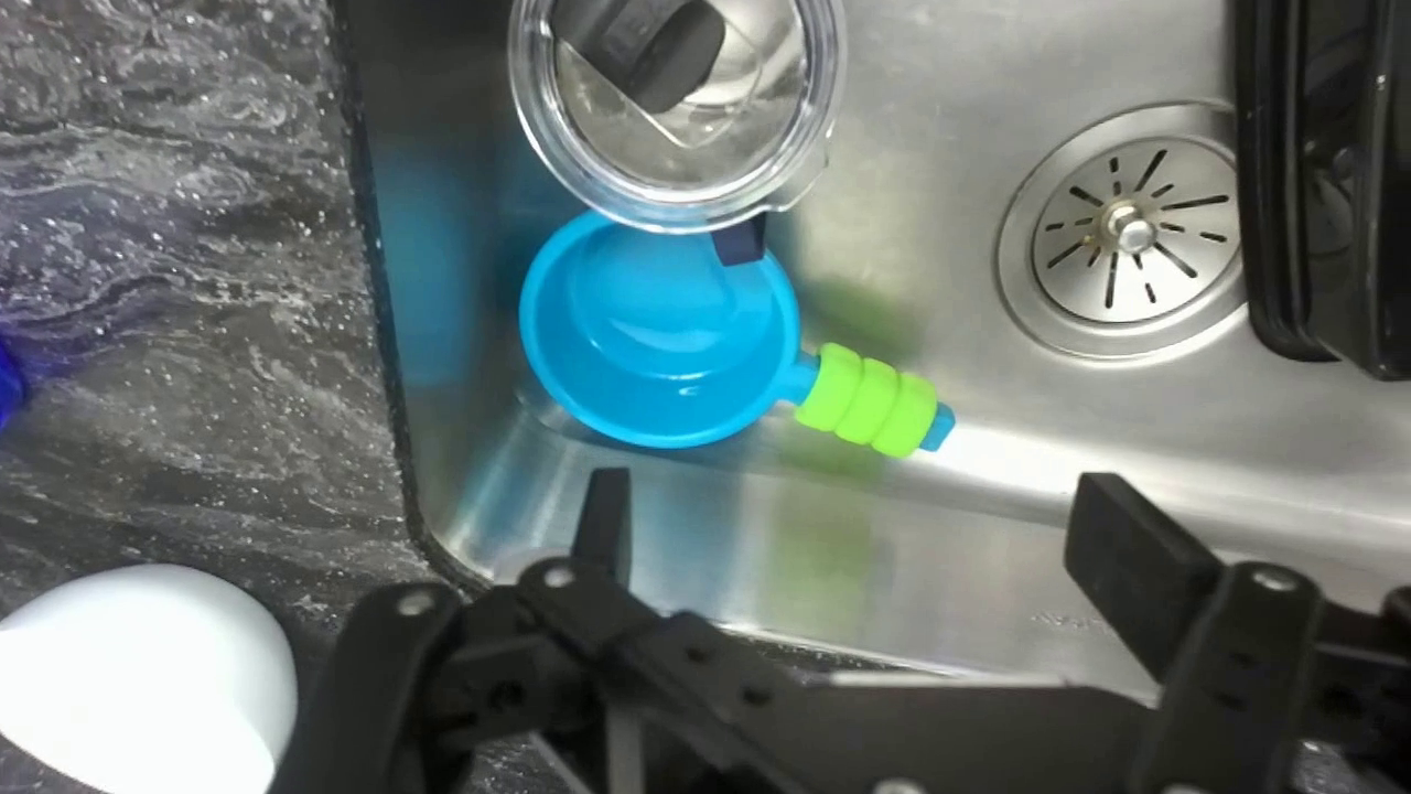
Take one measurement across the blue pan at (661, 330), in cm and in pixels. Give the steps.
Real span: about 17.8 cm
Edges: (521, 311), (934, 390)
Apparent span = sqrt((934 - 521)^2 + (390 - 311)^2) = 420 px
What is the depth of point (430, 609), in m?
0.105
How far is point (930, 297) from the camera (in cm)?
36.9
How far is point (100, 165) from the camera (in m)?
0.220
